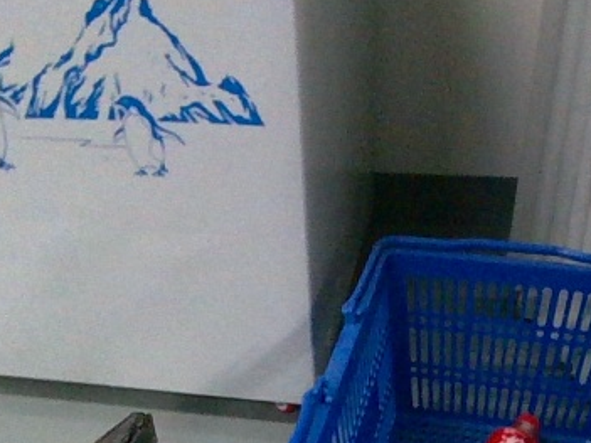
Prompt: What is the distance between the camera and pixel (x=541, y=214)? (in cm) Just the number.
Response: 110.5

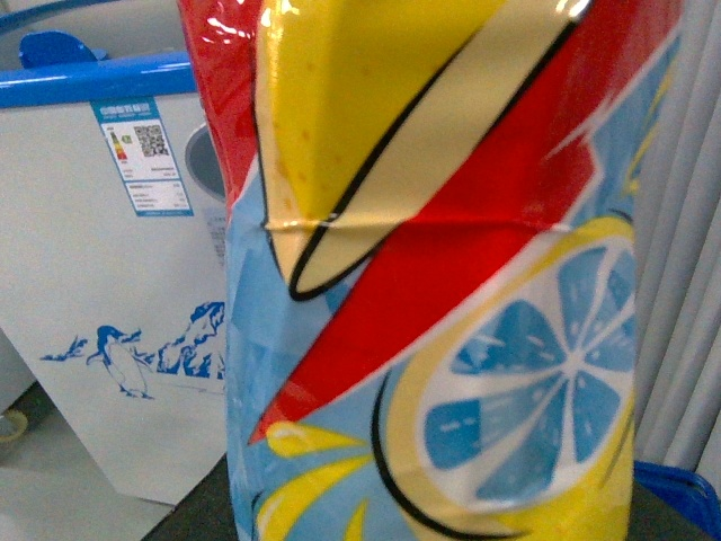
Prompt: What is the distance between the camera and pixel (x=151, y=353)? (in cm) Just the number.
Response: 57.5

